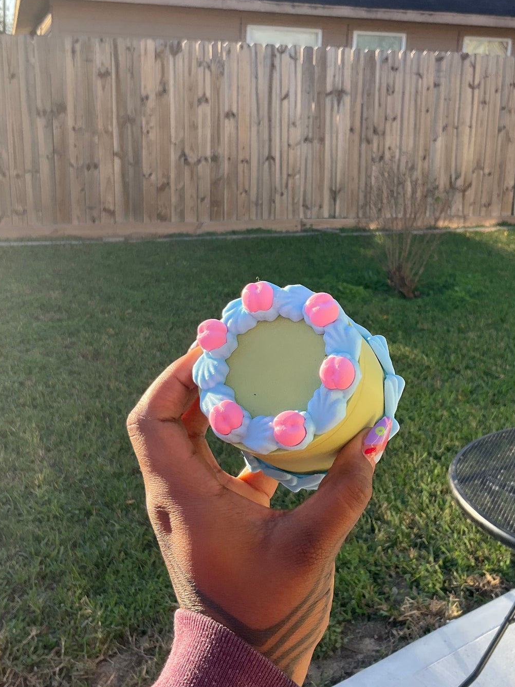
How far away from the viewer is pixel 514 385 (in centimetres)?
412

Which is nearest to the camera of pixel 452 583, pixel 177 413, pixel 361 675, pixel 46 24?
pixel 177 413

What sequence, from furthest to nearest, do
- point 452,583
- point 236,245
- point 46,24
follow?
1. point 46,24
2. point 236,245
3. point 452,583

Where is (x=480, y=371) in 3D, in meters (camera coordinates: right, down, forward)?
(1.38, 0.17, 4.33)

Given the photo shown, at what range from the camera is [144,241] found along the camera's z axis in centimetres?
805

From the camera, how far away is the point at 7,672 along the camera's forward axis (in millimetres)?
2089

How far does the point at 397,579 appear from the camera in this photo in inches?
99.6

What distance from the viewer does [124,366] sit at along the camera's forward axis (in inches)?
171

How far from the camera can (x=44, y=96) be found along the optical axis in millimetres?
7958

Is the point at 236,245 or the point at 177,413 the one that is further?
the point at 236,245

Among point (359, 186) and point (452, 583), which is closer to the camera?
point (452, 583)

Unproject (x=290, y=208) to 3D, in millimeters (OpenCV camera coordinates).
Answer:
(414, -1706, 8888)

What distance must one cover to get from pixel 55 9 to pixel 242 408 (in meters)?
11.6

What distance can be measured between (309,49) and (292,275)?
11.9ft

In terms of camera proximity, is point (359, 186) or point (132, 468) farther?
point (359, 186)

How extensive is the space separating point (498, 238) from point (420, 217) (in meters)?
2.43

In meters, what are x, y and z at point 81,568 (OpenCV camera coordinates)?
(-0.62, 0.79, 2.55)

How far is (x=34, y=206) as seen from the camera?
26.9 feet

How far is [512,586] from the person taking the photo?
252 centimetres

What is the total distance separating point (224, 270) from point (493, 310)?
8.08 ft

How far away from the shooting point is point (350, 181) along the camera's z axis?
9058 mm

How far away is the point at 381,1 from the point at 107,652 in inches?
487

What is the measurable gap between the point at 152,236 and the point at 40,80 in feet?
6.86
